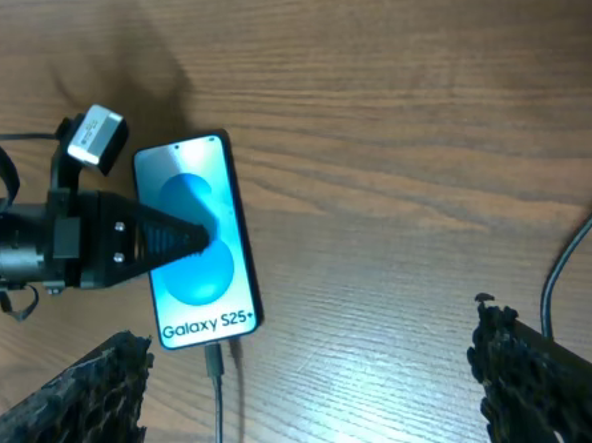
- does the phone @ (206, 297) fall within 100 mm of gripper tips
(Y/N)
- N.
